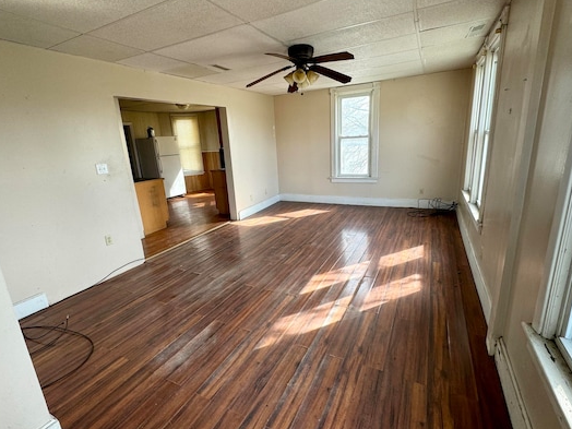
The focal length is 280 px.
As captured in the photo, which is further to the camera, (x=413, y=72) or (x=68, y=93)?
(x=413, y=72)

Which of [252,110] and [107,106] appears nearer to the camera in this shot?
[107,106]

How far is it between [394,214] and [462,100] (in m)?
2.17

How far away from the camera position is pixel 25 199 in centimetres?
248

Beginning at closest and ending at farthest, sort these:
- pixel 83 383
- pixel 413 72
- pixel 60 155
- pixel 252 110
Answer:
pixel 83 383
pixel 60 155
pixel 413 72
pixel 252 110

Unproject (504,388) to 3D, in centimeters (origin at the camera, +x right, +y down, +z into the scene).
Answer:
(121, 96, 153)

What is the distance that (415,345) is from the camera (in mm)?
1933

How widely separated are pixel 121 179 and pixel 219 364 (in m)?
2.51

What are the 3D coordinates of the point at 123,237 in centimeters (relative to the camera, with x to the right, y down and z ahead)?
(-197, 28, 335)

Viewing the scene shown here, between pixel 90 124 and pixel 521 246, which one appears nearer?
pixel 521 246

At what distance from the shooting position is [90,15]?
1961 millimetres

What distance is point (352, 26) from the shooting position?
8.09 feet

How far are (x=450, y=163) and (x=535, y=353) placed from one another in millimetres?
4542

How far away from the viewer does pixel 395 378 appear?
1683 millimetres

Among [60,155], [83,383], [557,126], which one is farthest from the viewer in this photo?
[60,155]

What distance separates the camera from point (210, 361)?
6.20ft

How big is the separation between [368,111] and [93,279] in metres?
5.16

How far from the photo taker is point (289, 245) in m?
3.90

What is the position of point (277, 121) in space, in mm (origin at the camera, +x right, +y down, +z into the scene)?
(-184, -2088, 6215)

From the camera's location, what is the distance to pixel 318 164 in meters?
6.03

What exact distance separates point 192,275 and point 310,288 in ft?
4.52

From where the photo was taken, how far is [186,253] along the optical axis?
3.82m

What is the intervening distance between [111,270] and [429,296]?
3.41 m
